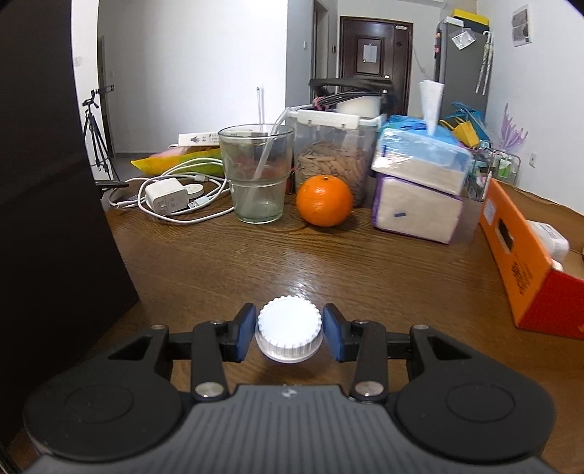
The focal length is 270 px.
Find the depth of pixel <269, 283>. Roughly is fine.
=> 0.24 m
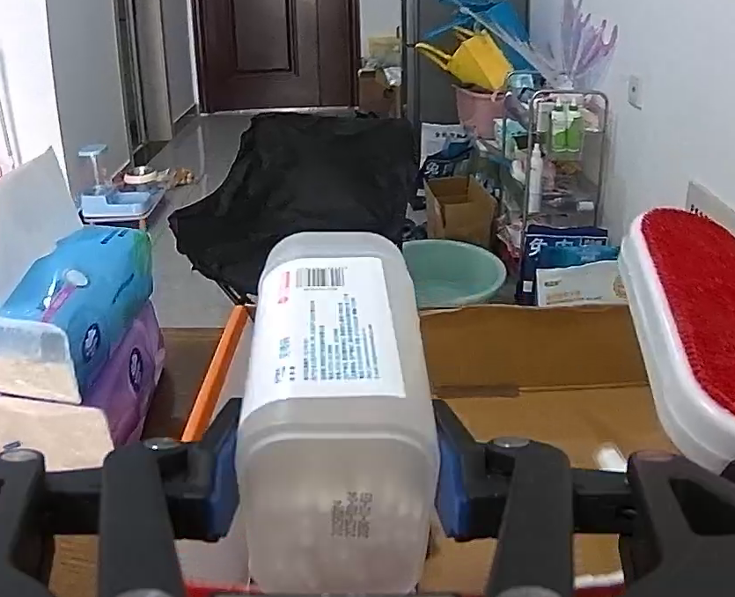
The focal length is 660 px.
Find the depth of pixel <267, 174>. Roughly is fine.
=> 1.71 m
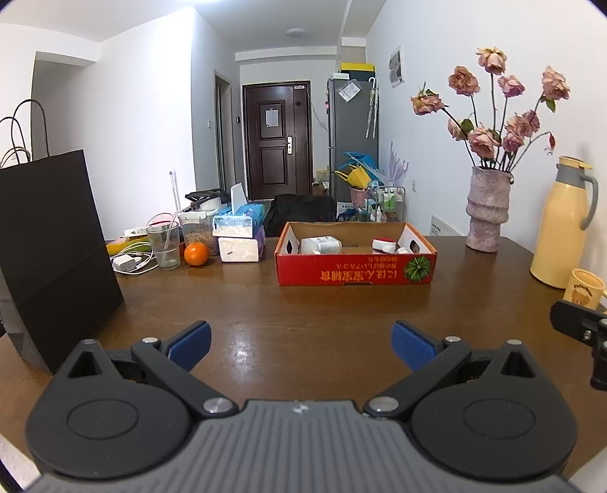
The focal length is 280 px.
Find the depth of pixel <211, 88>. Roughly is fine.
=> 3.05 m
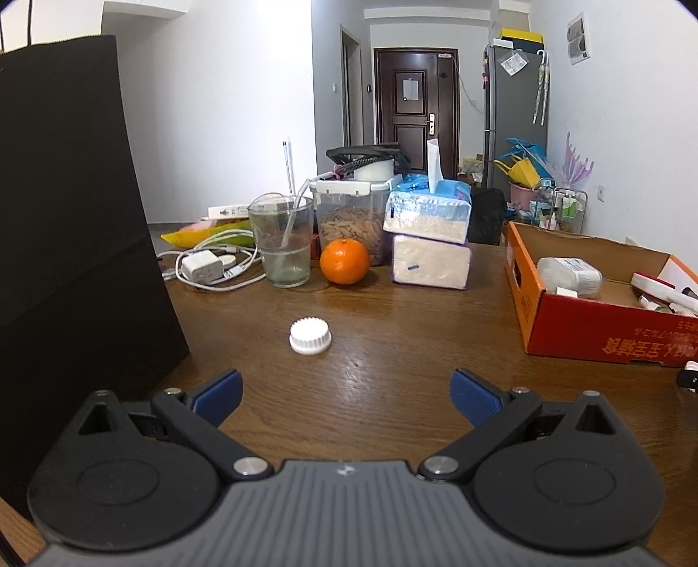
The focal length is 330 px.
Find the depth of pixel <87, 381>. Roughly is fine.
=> 0.19 m
